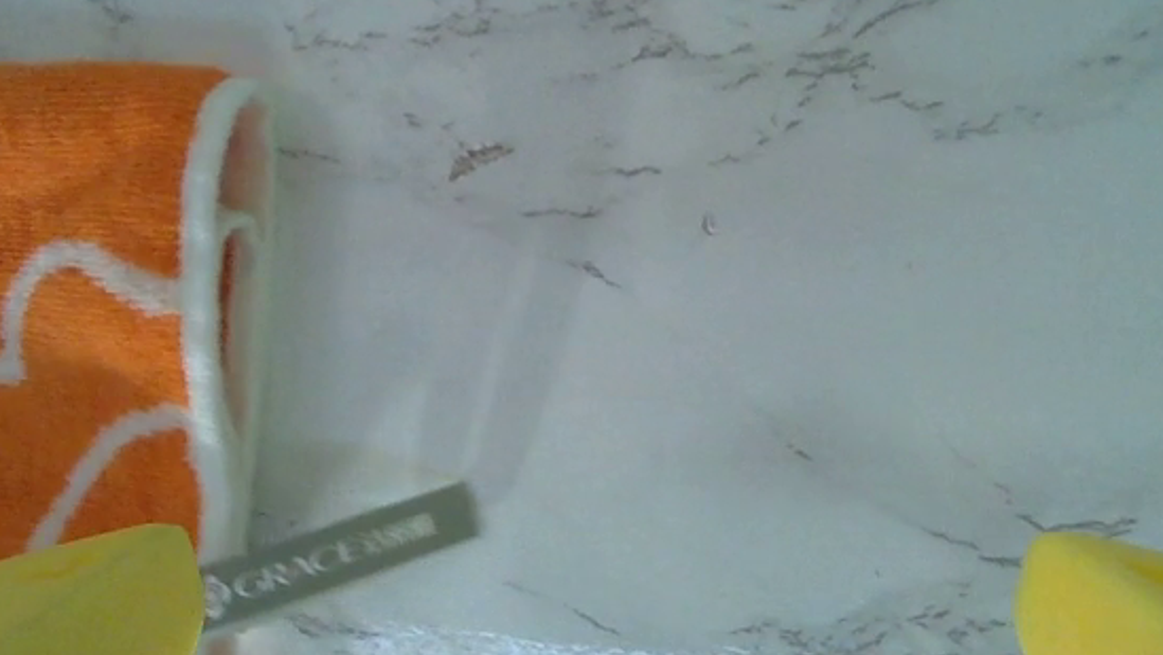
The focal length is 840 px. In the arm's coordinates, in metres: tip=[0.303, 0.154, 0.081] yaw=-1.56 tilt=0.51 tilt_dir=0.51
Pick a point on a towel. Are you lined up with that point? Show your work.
Towel: at (98, 191)
Going straight down, the gripper lands at: (704, 443)
Offset right in the picture ≈ -0.118 m
Offset up in the picture ≈ 0.048 m
Picture right, in the arm's axes = (cos(yaw), sin(yaw)) = (cos(-1.56), sin(-1.56)) = (0.011, -1.000)
Picture up, in the arm's axes = (-sin(yaw), cos(yaw)) = (1.000, 0.011)
Move = offset right × picture right + offset up × picture up = -0.118 × (0.011, -1.000) + 0.048 × (1.000, 0.011) = (0.047, 0.119) m
New position = tip + move = (0.303, 0.154) + (0.047, 0.119) = (0.350, 0.273) m
Distance to move = √(0.047² + 0.119²) = 0.128 m
Lined up (within 0.02 m)? 0.128 ≥ 0.02, so no
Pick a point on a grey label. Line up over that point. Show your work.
Grey label: at (248, 588)
Going straight down, the gripper lands at: (704, 443)
Offset right in the picture ≈ -0.085 m
Offset up in the picture ≈ -0.029 m
Picture right, in the arm's axes = (cos(yaw), sin(yaw)) = (cos(-1.56), sin(-1.56)) = (0.011, -1.000)
Picture up, in the arm's axes = (-sin(yaw), cos(yaw)) = (1.000, 0.011)
Move = offset right × picture right + offset up × picture up = -0.085 × (0.011, -1.000) + (-0.029) × (1.000, 0.011) = (-0.030, 0.085) m
New position = tip + move = (0.303, 0.154) + (-0.030, 0.085) = (0.273, 0.239) m
Distance to move = √((-0.030)² + 0.085²) = 0.090 m
Lined up to begin with (within 0.02 m)? 0.090 ≥ 0.02, so no
